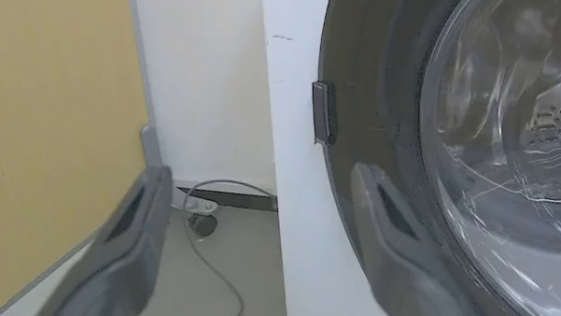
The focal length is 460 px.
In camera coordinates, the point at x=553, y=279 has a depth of 472 mm.
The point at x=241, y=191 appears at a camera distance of 1197 mm.
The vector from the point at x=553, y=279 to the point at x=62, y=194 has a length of 862 mm.
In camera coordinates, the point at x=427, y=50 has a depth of 416 mm.
